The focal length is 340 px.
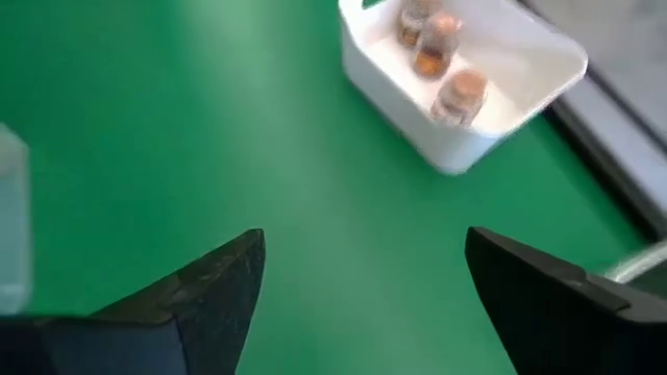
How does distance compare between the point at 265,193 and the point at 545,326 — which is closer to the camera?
the point at 545,326

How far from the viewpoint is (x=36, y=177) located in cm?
30.5

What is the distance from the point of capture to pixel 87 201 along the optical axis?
29.7cm

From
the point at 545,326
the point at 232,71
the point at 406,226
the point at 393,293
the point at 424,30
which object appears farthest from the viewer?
the point at 232,71

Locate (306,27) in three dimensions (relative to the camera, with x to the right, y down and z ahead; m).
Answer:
(-0.030, -0.191, 0.403)

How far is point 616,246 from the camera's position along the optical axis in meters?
0.297

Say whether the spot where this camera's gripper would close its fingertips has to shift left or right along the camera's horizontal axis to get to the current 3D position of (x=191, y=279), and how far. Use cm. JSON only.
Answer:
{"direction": "left", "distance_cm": 4.0}

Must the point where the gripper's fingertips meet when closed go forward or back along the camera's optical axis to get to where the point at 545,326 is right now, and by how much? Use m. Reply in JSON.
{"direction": "back", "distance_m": 0.036}

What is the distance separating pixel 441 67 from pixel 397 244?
19.1cm

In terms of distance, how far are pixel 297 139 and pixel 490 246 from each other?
26.0cm

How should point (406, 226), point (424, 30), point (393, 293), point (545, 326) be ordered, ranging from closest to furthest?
point (545, 326)
point (393, 293)
point (406, 226)
point (424, 30)

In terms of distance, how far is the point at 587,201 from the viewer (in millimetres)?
315

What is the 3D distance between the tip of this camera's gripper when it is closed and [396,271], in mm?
184

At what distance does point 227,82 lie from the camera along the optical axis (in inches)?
14.23

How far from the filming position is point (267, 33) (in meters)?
0.396

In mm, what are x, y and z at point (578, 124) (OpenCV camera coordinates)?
(246, -64, 337)

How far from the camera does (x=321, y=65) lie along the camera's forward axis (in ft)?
1.240

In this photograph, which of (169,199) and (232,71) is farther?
(232,71)

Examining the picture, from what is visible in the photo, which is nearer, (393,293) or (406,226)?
(393,293)

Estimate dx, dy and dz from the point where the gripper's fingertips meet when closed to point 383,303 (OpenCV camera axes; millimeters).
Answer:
(30, 72, 160)

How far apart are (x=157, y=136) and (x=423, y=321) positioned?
0.957ft

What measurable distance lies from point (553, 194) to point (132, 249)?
37.7 centimetres

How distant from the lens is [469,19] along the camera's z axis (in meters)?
0.351

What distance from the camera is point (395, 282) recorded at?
277mm

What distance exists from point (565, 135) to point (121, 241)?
16.79 inches

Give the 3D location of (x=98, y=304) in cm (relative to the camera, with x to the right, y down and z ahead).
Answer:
(-18.0, 8.9, 26.0)

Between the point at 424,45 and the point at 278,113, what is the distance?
0.162m
